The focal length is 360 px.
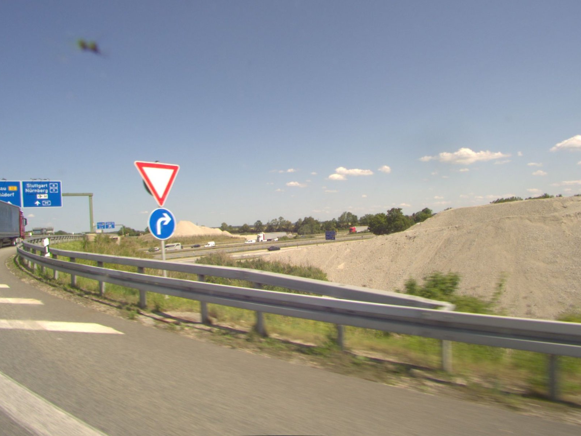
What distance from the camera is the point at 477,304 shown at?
2475 centimetres

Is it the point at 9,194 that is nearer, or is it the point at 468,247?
the point at 468,247

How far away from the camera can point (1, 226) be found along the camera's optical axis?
1173 inches

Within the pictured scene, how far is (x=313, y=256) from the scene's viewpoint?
5091 centimetres

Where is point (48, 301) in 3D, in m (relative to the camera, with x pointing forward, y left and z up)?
(7.63, 5.28, -1.76)

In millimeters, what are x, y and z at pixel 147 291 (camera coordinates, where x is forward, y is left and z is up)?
(6813, 2768, -1367)

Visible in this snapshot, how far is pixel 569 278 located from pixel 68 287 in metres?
28.1

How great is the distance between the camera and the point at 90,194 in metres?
58.4

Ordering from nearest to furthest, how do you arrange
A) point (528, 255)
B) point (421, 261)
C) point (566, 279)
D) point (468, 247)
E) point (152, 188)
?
point (152, 188), point (566, 279), point (528, 255), point (468, 247), point (421, 261)

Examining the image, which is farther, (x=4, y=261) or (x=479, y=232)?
(x=479, y=232)

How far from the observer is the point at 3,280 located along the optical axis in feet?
34.8

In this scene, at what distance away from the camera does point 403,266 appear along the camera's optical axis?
1361 inches

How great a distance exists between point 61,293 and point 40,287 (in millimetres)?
1609

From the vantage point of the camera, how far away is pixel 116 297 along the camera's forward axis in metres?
8.41

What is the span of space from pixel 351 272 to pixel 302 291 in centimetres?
580

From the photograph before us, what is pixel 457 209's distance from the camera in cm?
4617

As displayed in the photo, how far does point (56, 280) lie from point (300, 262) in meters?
42.2

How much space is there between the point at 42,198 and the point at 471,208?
204 ft

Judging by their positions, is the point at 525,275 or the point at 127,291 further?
the point at 525,275

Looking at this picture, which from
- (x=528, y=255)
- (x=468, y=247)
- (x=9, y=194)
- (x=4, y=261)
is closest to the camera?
(x=4, y=261)

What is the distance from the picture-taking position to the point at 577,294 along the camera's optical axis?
22482 mm

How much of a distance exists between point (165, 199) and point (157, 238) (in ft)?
3.08

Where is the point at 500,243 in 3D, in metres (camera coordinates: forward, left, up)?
(28.56, -16.58, -1.93)
